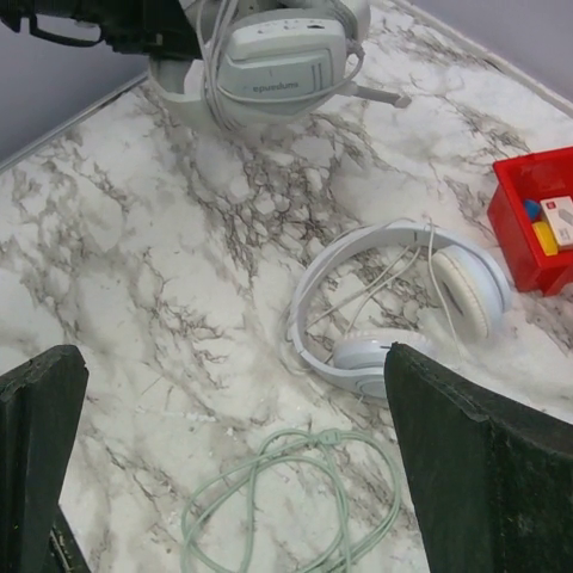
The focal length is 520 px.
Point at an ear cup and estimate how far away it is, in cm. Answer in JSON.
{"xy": [464, 279], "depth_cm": 45.5}
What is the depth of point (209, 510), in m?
0.475
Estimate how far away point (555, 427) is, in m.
0.085
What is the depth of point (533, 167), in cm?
50.3
